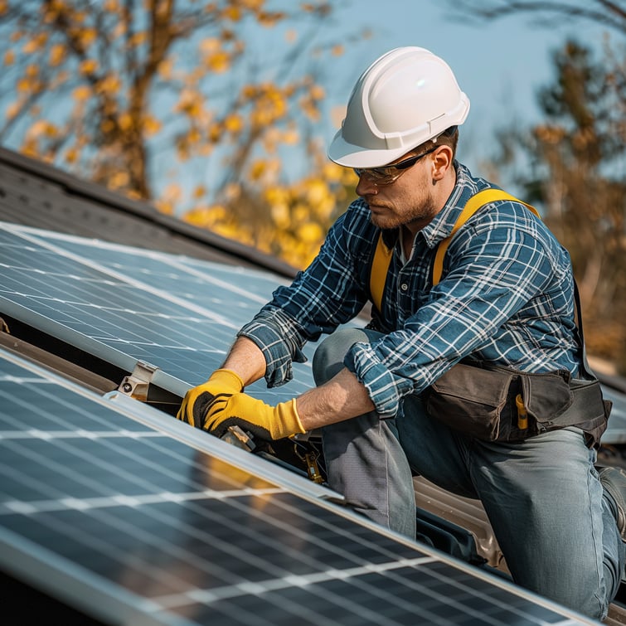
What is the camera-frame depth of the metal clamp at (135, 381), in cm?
354.3
